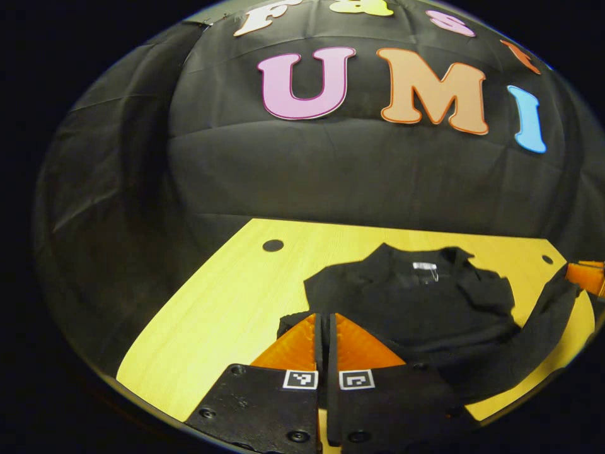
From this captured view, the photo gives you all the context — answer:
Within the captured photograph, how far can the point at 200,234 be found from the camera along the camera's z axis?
820mm

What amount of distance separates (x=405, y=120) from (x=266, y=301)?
599 millimetres

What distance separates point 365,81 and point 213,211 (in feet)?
2.448

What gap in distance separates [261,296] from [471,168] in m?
0.658

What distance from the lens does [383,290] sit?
31.0 cm

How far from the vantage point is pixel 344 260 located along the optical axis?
434 mm

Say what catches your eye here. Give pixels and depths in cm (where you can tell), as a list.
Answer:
- black buttoned garment [423, 302]
- yellow wooden table [227, 302]: 33.3 cm

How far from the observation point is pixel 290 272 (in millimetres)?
414

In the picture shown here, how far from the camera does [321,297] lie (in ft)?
1.040

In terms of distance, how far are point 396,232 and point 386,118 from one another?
371mm

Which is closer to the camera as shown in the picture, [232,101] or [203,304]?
[203,304]

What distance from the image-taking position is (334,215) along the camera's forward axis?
24.10 inches

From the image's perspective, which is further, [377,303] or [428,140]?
[428,140]

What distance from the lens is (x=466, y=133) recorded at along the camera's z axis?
358 millimetres

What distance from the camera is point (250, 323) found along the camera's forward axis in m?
0.283

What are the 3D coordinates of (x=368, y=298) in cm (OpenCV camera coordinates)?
(10.7, 13.6, 29.8)

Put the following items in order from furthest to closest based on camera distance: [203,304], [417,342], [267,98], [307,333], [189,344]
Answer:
[267,98] → [203,304] → [189,344] → [417,342] → [307,333]

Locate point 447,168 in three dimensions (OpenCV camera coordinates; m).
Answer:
(0.403, -0.192, 0.431)
